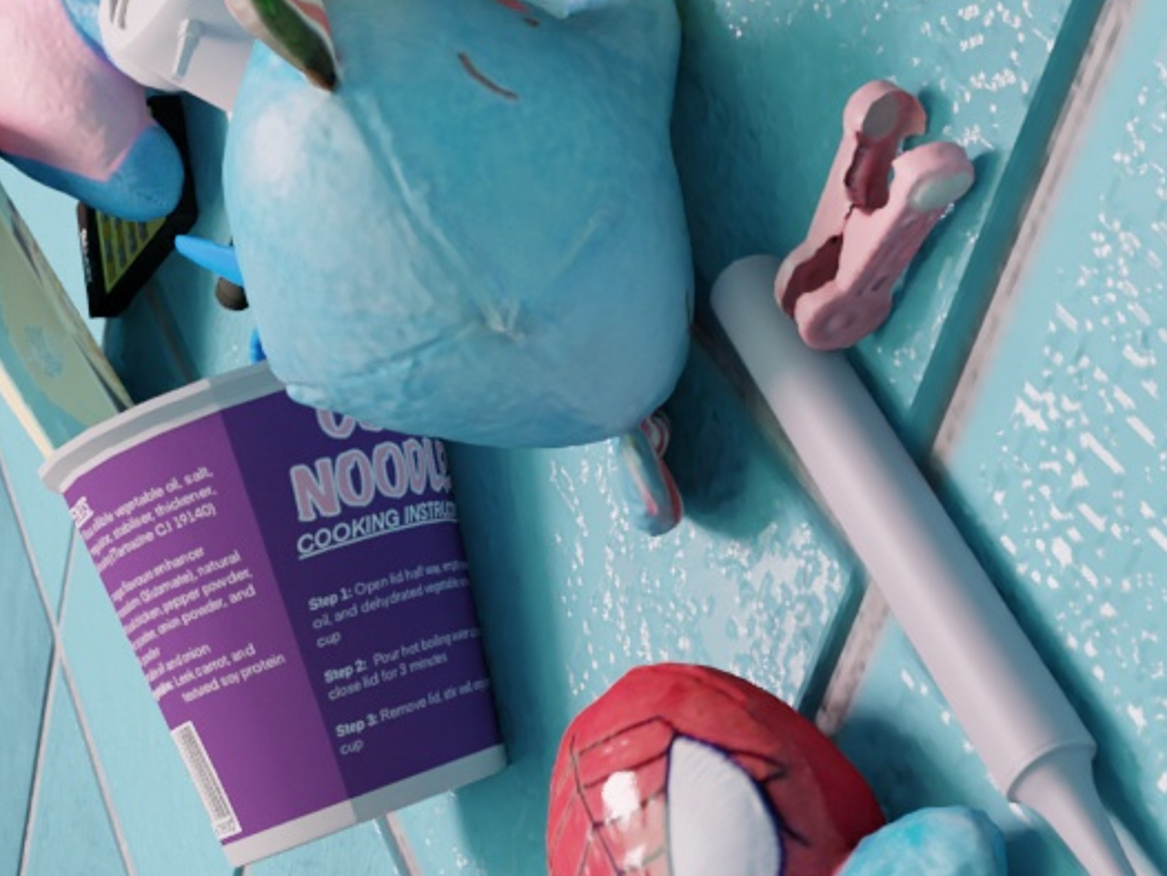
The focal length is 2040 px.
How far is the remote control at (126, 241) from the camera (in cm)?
88.7
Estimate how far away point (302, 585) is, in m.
0.534
